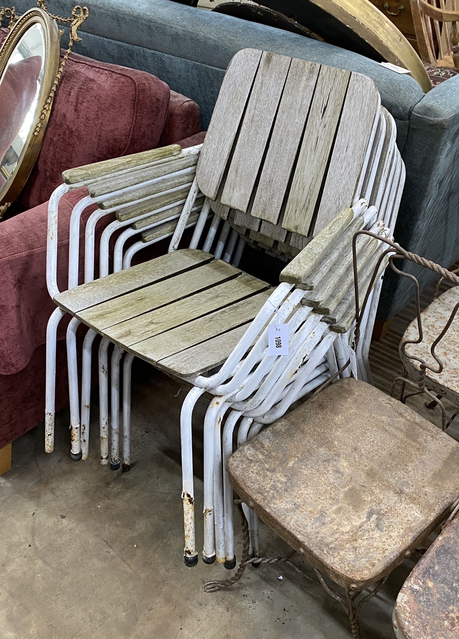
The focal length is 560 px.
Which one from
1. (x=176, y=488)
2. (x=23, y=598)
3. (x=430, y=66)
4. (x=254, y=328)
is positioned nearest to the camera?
(x=254, y=328)

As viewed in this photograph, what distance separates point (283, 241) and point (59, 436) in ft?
3.02

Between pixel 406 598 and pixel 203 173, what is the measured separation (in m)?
1.14

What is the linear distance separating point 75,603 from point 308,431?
0.71 meters

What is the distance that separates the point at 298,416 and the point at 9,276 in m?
0.75

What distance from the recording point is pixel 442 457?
1.12 metres

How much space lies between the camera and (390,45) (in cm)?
163

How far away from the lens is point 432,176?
154cm

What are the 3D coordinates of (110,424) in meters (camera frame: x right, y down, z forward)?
(-0.37, 0.33, 1.75)

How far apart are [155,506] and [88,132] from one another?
1121mm

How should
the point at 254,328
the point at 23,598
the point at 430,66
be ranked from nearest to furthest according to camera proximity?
the point at 254,328 → the point at 23,598 → the point at 430,66

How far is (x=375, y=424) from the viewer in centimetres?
119

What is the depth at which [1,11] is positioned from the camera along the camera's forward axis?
6.98ft

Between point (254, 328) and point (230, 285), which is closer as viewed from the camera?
point (254, 328)

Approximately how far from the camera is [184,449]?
3.84 feet

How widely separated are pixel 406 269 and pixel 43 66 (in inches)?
51.2

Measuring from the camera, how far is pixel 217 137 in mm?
1528

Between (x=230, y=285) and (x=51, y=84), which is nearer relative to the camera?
(x=230, y=285)

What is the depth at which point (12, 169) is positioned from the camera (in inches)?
72.2

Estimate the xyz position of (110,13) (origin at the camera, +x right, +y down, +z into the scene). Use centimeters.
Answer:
(-42, -110, 201)

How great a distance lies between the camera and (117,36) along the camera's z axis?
2.04 metres

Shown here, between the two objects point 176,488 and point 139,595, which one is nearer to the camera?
point 139,595

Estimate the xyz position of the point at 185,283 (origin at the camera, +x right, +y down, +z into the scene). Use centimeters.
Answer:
(-12, -10, 148)
